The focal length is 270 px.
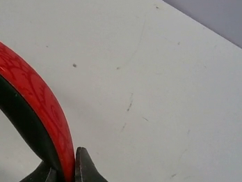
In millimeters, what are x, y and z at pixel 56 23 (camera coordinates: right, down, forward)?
(-112, -114, 473)

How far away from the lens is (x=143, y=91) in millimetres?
470

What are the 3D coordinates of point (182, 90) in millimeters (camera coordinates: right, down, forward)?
(104, 0, 493)

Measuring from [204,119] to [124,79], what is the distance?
0.152 metres

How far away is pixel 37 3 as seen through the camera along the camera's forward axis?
0.478 m

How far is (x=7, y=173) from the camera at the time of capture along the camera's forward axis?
355mm

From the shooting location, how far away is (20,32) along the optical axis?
0.448 metres

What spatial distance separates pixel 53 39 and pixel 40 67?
0.057 metres

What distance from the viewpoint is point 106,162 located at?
0.403 metres

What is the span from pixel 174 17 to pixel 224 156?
0.269m

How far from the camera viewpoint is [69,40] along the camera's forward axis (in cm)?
46.8

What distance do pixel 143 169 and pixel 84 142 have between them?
100 millimetres

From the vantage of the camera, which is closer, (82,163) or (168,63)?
(82,163)

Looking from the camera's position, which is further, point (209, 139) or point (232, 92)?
point (232, 92)

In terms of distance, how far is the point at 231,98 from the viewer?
515 mm

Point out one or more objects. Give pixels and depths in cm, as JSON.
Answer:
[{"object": "red headband", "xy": [7, 75], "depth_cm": 9.7}]

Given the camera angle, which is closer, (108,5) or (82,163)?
(82,163)

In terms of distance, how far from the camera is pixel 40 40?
0.452 meters
